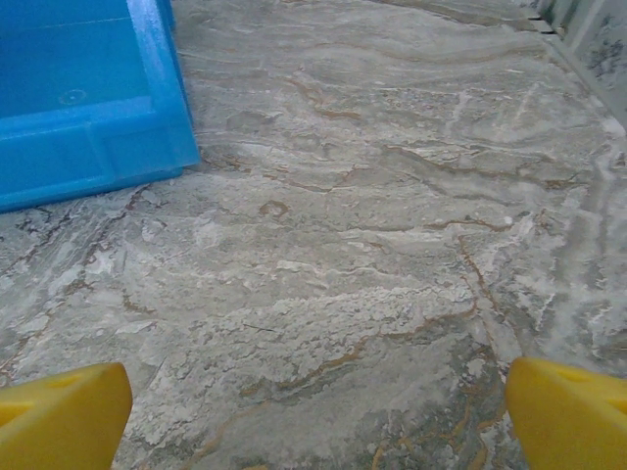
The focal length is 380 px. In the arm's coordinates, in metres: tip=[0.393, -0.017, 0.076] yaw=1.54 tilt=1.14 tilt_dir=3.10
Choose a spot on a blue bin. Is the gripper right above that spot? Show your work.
Blue bin: pixel (96, 119)
Going straight down, the gripper lands at: (316, 436)
Offset right in the image ≈ -0.091 m
Offset up in the image ≈ 0.108 m
Image right, in the arm's axes = (cos(yaw), sin(yaw)) = (cos(1.54), sin(1.54)) = (0.031, 1.000)
Image up, in the arm's axes = (-sin(yaw), cos(yaw)) = (-1.000, 0.031)
Move = offset right × image right + offset up × image up = -0.091 × (0.031, 1.000) + 0.108 × (-1.000, 0.031) = (-0.111, -0.088) m
Target = tip + move = (0.393, -0.017) + (-0.111, -0.088) = (0.282, -0.105) m
Length of the move = √((-0.111)² + (-0.088)²) = 0.142 m
Lined up (within 0.02 m)? 0.142 ≥ 0.02, so no
